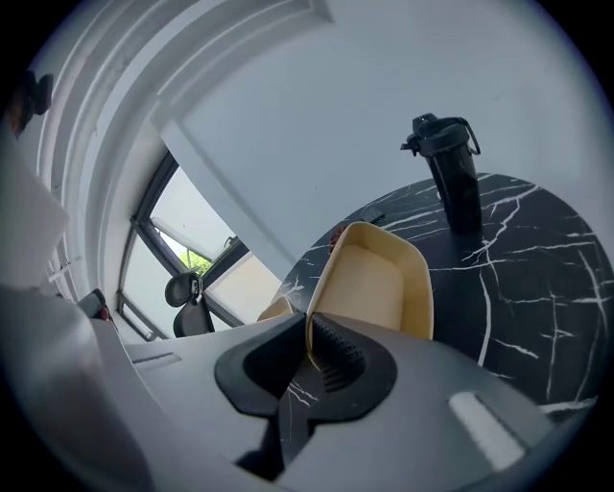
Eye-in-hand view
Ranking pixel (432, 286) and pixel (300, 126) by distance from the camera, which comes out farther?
Pixel (300, 126).
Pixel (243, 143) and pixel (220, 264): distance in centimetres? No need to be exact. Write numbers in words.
Eighty-five centimetres.
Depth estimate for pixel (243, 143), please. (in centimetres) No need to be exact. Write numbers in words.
Fifty-one centimetres.
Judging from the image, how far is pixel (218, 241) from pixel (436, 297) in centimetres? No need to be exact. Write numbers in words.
One hundred fifty-two centimetres.
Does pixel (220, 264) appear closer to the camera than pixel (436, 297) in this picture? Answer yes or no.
No.
